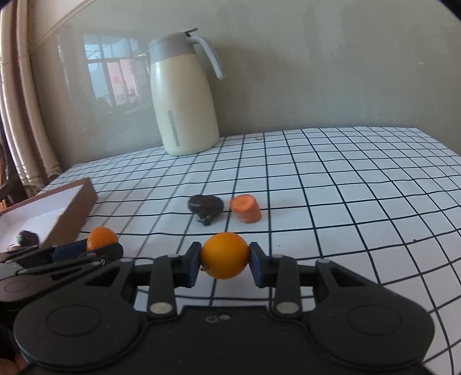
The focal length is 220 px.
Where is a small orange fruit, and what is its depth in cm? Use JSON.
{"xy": [224, 255], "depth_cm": 12.1}
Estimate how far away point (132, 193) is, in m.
0.347
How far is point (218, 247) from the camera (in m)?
0.124
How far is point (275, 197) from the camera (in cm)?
26.4
